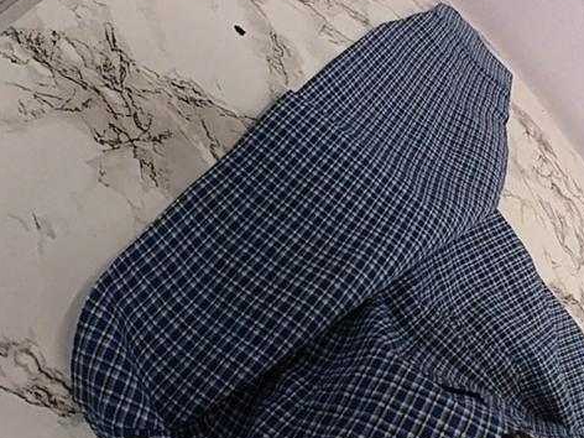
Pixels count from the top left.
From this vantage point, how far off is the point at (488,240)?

approx. 26.7 cm

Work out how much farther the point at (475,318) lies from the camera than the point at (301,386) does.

approx. 7.7 cm

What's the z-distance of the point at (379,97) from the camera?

approx. 27.4 cm

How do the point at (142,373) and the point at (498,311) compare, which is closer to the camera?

the point at (142,373)

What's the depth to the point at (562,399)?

approx. 21.2 cm

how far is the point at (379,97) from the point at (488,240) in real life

approx. 12.5 cm

